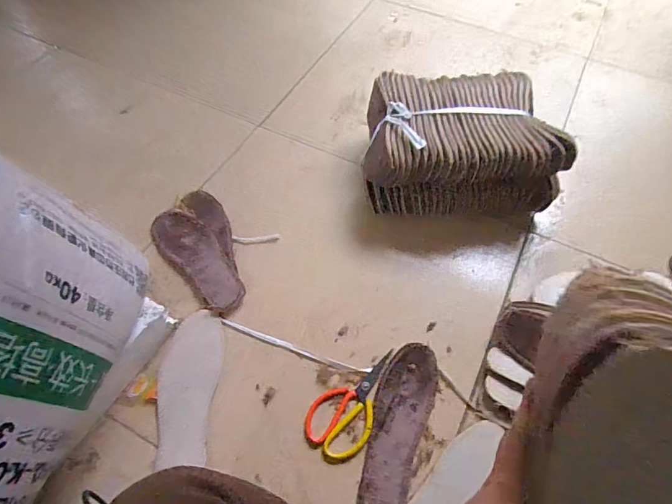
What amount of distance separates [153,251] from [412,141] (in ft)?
1.587

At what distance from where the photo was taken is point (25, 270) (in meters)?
0.401

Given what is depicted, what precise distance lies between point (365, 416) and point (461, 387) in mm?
150

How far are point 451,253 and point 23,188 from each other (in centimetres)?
61.5

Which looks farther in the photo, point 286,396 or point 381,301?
point 381,301

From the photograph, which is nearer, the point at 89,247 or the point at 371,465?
the point at 89,247

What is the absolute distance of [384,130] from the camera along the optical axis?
27.59 inches

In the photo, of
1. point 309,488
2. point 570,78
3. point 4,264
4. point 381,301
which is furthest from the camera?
point 570,78

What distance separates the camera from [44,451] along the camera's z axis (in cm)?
43.4

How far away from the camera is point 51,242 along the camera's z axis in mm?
439

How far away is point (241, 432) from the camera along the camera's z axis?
607 mm

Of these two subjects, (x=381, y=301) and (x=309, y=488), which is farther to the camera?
(x=381, y=301)

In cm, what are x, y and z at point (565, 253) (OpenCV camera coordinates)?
(40.9, 0.3, 72.4)

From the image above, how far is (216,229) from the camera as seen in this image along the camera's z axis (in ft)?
2.525

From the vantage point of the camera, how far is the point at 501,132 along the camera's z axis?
685 millimetres

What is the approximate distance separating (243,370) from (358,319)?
7.72 inches

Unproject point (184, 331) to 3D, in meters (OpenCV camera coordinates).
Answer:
(-0.237, 0.126, 0.671)

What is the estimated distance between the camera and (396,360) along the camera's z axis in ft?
2.072

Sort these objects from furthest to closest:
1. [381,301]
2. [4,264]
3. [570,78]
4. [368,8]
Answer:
1. [368,8]
2. [570,78]
3. [381,301]
4. [4,264]

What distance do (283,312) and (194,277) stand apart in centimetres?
16.7

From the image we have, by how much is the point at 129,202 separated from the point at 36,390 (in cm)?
42.0

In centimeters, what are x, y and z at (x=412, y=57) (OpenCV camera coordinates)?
(19.5, -49.3, 105.4)

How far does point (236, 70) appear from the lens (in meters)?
1.001
